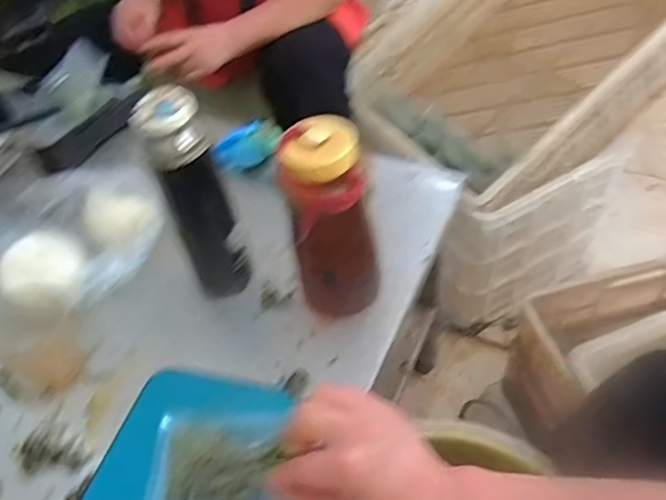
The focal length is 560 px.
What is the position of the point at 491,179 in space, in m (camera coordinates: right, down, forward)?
(0.268, -0.120, 0.954)

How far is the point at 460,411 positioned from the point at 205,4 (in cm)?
94.6

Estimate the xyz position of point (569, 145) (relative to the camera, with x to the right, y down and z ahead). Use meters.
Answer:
(0.382, -0.169, 0.911)

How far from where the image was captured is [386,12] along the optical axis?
1.805 m

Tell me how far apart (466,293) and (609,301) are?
0.755 ft

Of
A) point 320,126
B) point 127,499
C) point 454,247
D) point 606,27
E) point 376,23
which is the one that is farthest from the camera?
point 376,23

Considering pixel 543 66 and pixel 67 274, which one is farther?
pixel 543 66

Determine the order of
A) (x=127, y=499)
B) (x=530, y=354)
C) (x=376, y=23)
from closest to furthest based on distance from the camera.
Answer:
(x=127, y=499) < (x=530, y=354) < (x=376, y=23)

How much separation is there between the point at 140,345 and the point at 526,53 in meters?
0.954

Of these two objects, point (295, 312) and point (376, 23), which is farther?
point (376, 23)

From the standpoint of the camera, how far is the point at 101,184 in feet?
2.253

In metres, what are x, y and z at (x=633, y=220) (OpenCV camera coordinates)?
(0.655, -0.065, 1.226)

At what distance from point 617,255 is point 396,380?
2.216 ft

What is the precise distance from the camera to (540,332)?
78.2 centimetres

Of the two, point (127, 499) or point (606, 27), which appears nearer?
point (127, 499)

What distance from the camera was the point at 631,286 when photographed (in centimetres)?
87.9

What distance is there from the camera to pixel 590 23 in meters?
1.076

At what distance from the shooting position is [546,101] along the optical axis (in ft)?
3.595

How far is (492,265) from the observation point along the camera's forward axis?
96.5cm

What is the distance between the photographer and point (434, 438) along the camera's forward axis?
1.978 feet

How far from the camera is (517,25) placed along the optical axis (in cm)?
114.6

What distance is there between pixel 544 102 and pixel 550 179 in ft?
0.868

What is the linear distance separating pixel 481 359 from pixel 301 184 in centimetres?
69.0
